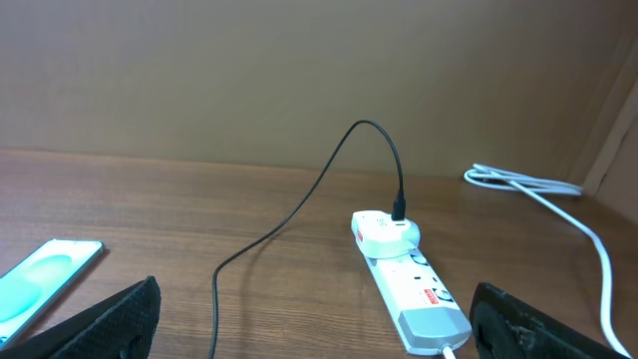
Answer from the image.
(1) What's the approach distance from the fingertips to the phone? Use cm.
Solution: around 17.4 cm
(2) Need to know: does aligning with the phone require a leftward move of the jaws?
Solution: yep
